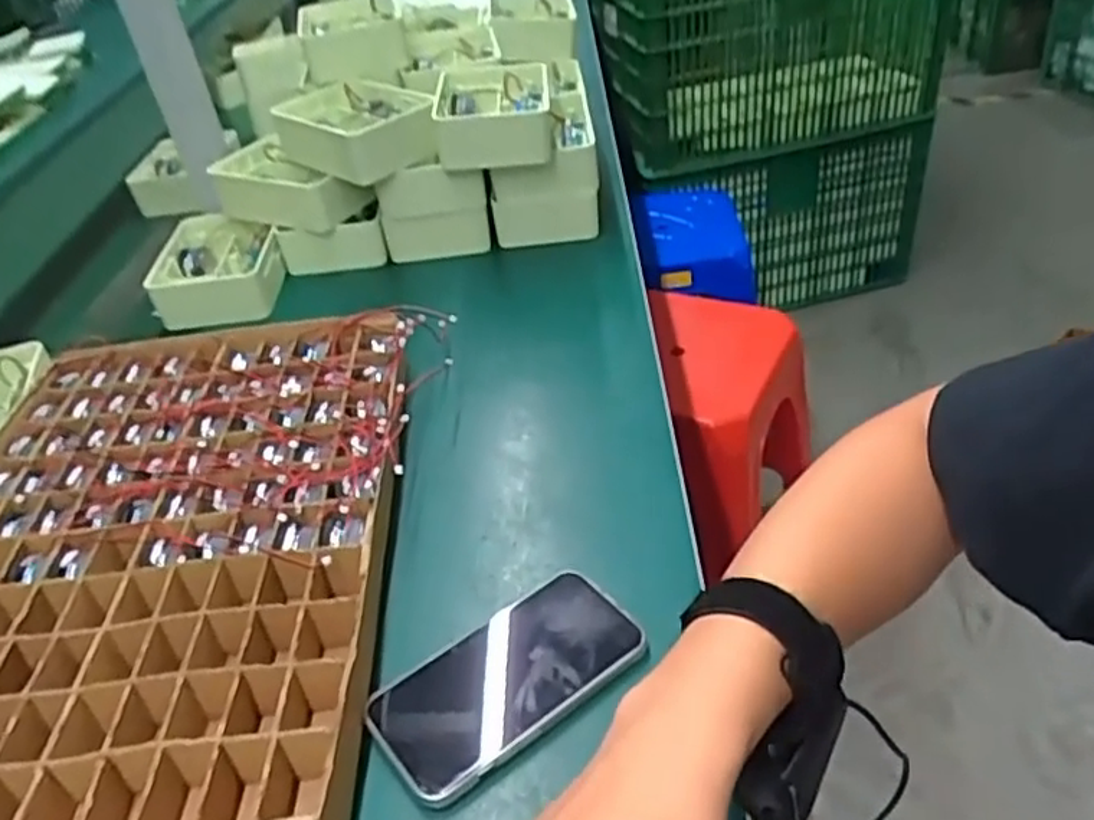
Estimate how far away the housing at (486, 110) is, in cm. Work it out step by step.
Edge pixels: (431, 118), (555, 119)
True span across the line of sight ≈ 11.8 cm
Apparent span = √((555 − 431)² + (119 − 118)²) = 124 px
Focal length ≈ 850 px
Distance = focal length × true span / apparent span = 850 × 11.8 / 124 = 80.9 cm
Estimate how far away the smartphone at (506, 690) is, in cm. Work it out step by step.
Edge pixels: (393, 766), (613, 599)
True span across the line of sight ≈ 15.0 cm
Apparent span = √((613 − 393)² + (766 − 599)²) = 276 px
Distance = focal length × true span / apparent span = 850 × 15.0 / 276 = 46.2 cm
